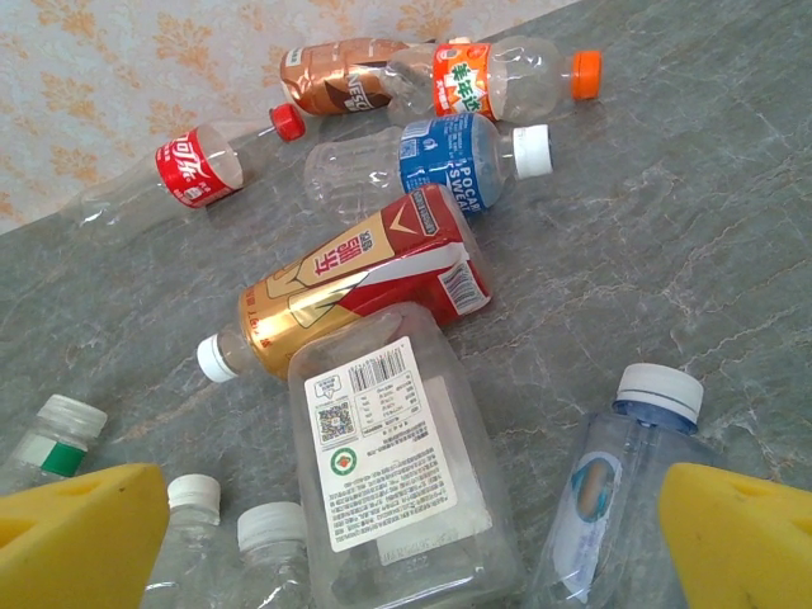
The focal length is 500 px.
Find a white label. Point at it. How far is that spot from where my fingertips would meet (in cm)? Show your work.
Where the fingertips would meet: at (413, 486), depth ≈ 9.3 cm
White label: at (385, 475), depth ≈ 21.7 cm
Ahead = object depth − fingertip depth = 21.7 − 9.3 = 12.4 cm
Right of the fingertips ≈ -1.2 cm
Down from the fingertips ≈ 4.2 cm
Distance = √(ahead² + right² + down²) = √(12.4² + (-1.2)² + 4.2²) = 13.1 cm
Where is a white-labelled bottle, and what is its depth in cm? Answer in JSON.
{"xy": [52, 449], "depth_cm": 32.8}
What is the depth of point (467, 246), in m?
0.261
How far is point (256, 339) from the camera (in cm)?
27.9
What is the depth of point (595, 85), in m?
0.333
